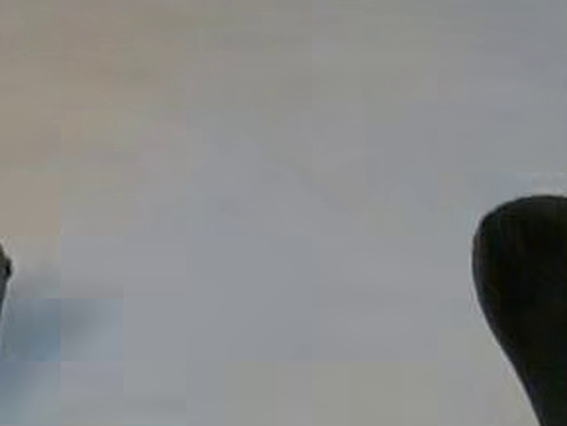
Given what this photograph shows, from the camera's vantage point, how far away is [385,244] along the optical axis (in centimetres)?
34.6

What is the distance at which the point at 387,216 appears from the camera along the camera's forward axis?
36.3cm

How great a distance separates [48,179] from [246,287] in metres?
0.13

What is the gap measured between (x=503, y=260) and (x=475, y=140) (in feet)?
1.07

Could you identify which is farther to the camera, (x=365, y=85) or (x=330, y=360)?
(x=365, y=85)

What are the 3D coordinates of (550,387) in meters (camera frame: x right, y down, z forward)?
(0.030, 0.020, 0.094)

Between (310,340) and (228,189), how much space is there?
105mm

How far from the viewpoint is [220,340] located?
300 millimetres

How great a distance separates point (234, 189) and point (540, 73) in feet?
0.69

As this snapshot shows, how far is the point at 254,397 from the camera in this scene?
0.918ft

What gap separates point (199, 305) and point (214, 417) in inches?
2.16

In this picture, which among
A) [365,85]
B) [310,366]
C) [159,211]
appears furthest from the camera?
[365,85]

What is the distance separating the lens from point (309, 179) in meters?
0.39

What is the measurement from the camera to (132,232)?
351 millimetres

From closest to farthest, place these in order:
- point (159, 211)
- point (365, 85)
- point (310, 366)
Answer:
point (310, 366) < point (159, 211) < point (365, 85)

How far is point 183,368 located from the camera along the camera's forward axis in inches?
11.39

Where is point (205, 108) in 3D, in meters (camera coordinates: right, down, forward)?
(-0.045, -0.059, 0.442)

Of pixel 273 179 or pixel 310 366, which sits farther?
pixel 273 179

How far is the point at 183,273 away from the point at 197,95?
15.7 centimetres

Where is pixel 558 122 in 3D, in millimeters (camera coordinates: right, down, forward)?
(142, -47, 429)

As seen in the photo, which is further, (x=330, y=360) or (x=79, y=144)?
(x=79, y=144)

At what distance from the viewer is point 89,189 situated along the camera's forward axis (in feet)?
1.24

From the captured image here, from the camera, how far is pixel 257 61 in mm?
491
